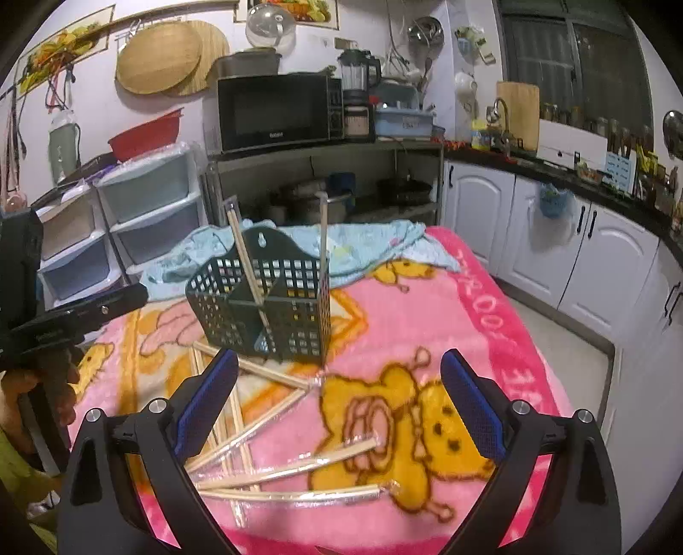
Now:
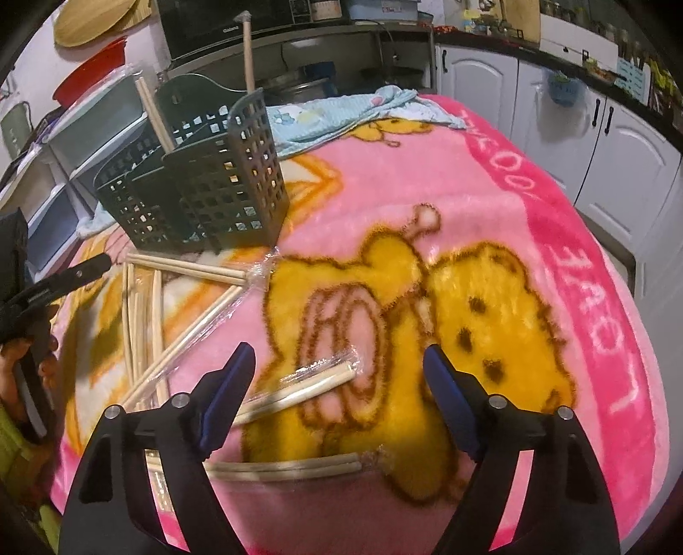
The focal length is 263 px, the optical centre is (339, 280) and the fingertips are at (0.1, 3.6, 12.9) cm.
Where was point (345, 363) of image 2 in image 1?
[370, 439]
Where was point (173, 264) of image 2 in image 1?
[246, 365]
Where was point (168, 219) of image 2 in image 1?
[247, 332]
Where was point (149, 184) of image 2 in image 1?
[242, 309]
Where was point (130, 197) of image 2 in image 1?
[217, 307]
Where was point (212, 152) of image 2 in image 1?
[302, 309]
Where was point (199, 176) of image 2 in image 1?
[285, 317]
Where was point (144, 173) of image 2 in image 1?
[237, 300]
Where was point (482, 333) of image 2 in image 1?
[448, 425]
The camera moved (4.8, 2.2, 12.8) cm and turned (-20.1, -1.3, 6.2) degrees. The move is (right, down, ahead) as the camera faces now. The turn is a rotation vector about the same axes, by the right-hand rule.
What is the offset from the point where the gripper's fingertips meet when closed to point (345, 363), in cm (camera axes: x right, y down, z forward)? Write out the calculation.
Same point in image 1: (370, 439)
Lens distortion: too large to triangulate
Estimated depth ≈ 14.6 cm
Right of the camera ≈ 0.4 cm
Down from the camera ≈ 4.8 cm
Offset = (right, down, depth) − fingertips = (0.4, 4.8, 14.6) − (0.1, 3.6, 12.9) = (0.3, 1.2, 1.7) cm
Between the fingers? maybe
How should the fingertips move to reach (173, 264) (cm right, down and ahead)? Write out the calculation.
Same point in image 1: (246, 365)
Lens distortion: too large to triangulate
Estimated depth ≈ 20.8 cm
Right of the camera ≈ -15.4 cm
Down from the camera ≈ -1.4 cm
Offset = (right, down, depth) − fingertips = (-15.4, -1.4, 20.8) − (0.1, 3.6, 12.9) = (-15.5, -5.0, 7.9) cm
Between the fingers? no
